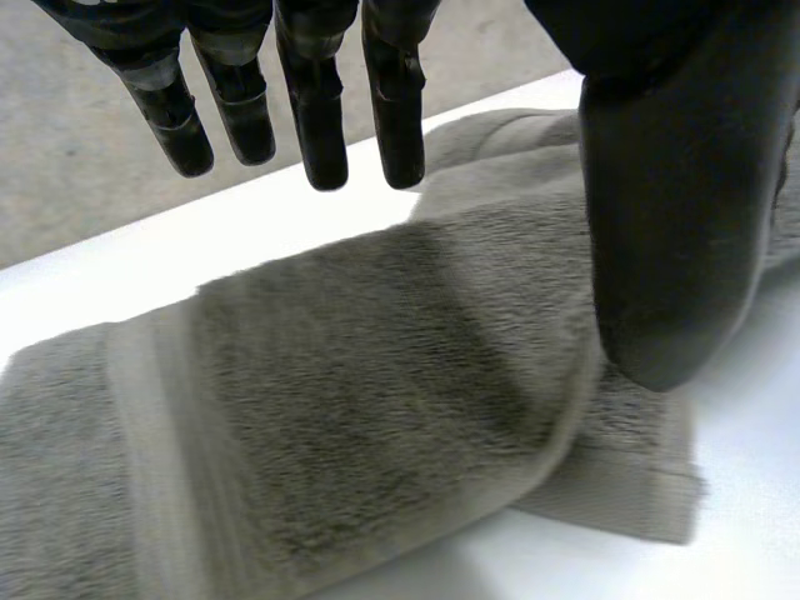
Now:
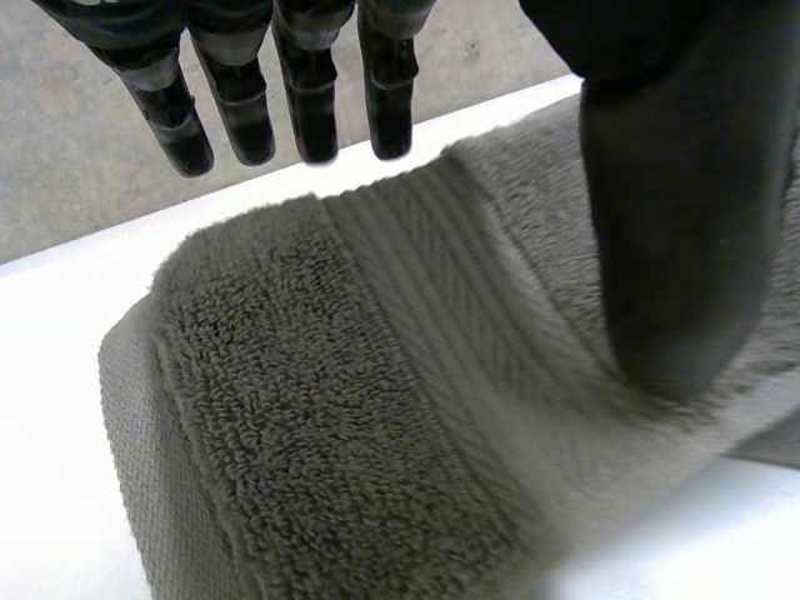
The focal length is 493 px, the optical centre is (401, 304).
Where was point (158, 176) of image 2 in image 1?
[66, 212]
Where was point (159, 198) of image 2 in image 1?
[68, 233]
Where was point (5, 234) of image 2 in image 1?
out of view
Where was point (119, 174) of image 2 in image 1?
[23, 211]
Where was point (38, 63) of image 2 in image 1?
out of view
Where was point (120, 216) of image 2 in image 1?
[27, 253]
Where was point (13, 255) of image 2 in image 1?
out of view
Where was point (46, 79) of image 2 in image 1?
out of view
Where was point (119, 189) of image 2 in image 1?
[24, 225]
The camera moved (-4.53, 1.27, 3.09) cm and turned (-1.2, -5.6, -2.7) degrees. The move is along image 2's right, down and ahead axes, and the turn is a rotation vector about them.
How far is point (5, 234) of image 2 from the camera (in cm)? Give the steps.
Same point in image 1: out of view, so can't triangulate
Depth ≈ 55.9 cm
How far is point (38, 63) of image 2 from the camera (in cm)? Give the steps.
Same point in image 1: out of view, so can't triangulate
Depth ≈ 51.6 cm
